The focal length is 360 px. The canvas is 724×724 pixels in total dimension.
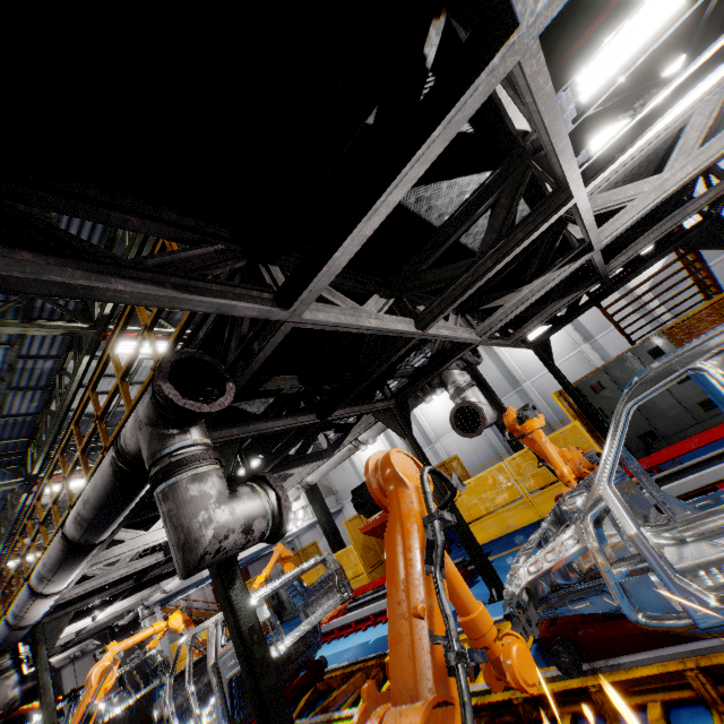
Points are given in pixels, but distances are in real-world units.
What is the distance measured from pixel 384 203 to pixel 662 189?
14.5 ft

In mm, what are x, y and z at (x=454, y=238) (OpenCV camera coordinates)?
(1016, -1365, 3988)

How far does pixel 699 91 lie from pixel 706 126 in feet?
6.84

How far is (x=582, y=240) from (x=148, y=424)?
5543 millimetres

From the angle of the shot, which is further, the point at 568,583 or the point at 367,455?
the point at 367,455

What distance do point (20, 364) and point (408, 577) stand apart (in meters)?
11.5

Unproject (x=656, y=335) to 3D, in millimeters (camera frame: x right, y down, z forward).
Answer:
(6678, -602, 8203)

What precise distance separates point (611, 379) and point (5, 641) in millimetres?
13575

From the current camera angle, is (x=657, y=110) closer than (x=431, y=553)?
No

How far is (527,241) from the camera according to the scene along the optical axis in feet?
11.6

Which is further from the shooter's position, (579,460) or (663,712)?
(579,460)

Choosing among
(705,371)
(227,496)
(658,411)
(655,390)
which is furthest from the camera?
(658,411)

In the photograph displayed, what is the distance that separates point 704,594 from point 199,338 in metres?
4.10

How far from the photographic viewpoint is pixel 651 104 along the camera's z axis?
2.92 m

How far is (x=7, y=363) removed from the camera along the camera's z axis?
8.84 m

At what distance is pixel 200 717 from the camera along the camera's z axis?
18.4 feet

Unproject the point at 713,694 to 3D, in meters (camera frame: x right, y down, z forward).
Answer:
(2.16, 2.04, 2.23)

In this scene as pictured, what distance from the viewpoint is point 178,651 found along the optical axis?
645 cm

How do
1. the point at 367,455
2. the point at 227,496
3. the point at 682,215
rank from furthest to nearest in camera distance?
the point at 367,455
the point at 682,215
the point at 227,496

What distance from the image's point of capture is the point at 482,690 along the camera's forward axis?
10.5ft

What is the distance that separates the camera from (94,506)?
3.59 metres

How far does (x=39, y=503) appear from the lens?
729cm

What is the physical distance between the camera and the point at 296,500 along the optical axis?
37.7 metres
